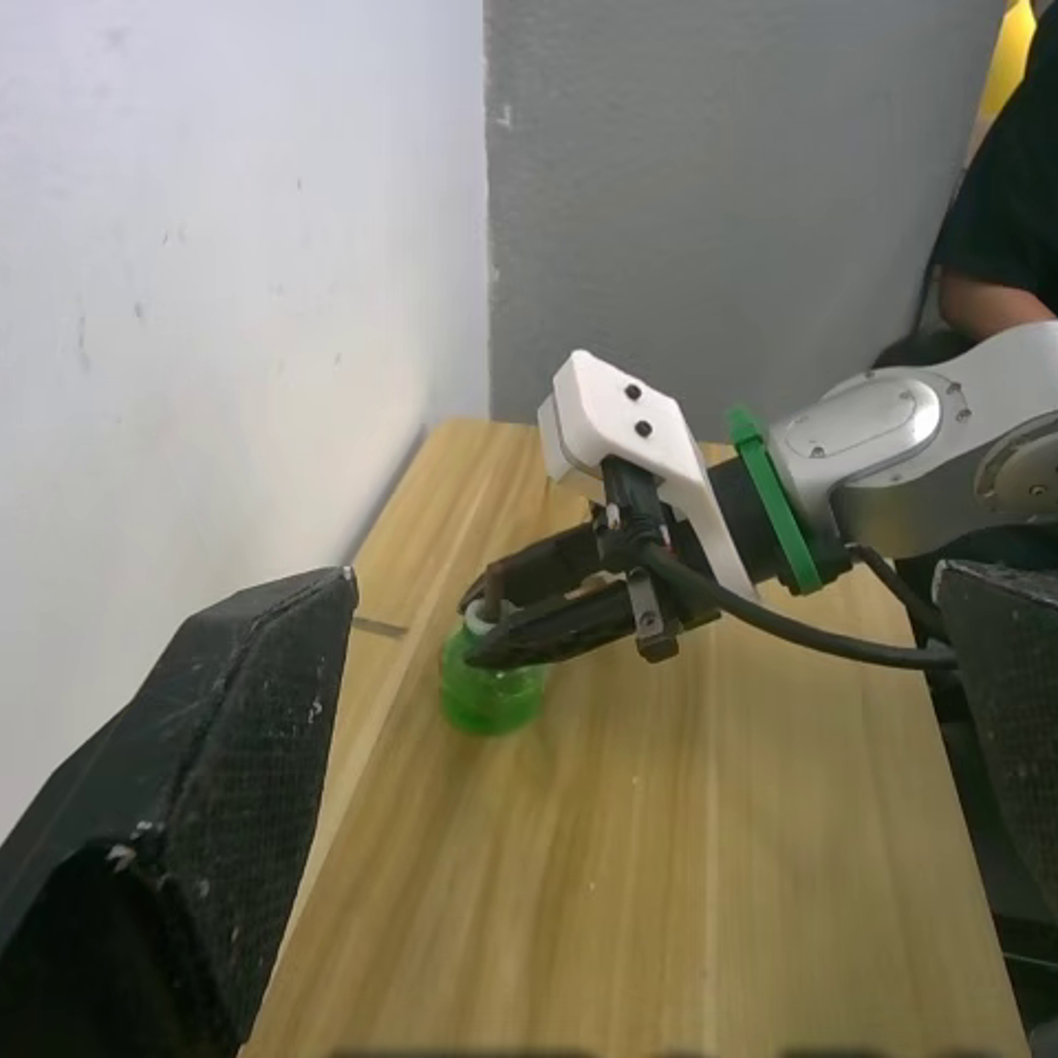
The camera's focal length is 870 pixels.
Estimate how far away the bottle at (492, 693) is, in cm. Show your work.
Physical size ≈ 4.3 cm
Opposite edges: (442, 667), (536, 715)
Apparent size = √((536 − 442)² + (715 − 667)²) = 106 px
Depth = focal length × physical size ÷ apparent size = 870 × 4.3 ÷ 106 = 35.3 cm
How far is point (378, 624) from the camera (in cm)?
40.4
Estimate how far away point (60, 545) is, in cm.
26.0
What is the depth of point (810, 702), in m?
0.363
